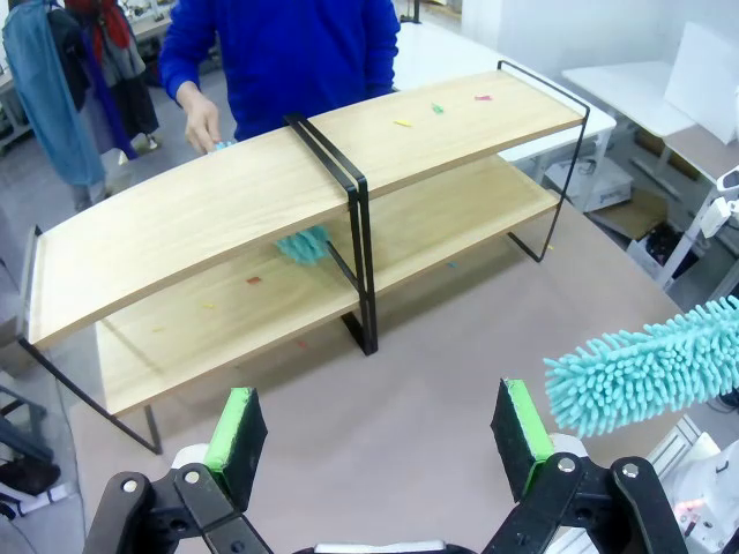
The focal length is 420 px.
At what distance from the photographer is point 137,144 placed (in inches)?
108.54

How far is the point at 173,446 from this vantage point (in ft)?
2.01

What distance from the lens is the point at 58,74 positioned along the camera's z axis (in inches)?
66.22

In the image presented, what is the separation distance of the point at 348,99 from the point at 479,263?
44.8 centimetres

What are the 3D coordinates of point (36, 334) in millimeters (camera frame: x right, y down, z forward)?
(-359, 55, 349)

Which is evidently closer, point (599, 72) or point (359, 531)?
point (359, 531)

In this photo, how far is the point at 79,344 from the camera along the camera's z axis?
1.63 m

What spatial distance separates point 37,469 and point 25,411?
1.346 ft

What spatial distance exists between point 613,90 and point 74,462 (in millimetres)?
2836

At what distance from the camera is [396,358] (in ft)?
2.33

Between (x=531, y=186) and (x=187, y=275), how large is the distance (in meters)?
0.61

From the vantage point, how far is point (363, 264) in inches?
20.87

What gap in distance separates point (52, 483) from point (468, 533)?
5.631 ft

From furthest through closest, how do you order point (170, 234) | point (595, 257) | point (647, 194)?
1. point (647, 194)
2. point (595, 257)
3. point (170, 234)

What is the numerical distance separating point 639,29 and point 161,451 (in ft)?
9.37

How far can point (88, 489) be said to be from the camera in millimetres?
550

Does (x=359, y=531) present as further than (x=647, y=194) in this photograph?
No

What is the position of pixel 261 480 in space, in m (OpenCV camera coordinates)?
(-0.166, 0.303, 0.582)

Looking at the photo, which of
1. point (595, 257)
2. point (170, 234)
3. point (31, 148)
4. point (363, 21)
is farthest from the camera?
point (31, 148)

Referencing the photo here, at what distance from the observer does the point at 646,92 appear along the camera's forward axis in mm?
1539

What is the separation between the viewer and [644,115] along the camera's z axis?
1.38 m

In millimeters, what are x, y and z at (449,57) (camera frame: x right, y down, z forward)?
(318, -898, 1480)

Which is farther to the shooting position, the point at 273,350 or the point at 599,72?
the point at 599,72
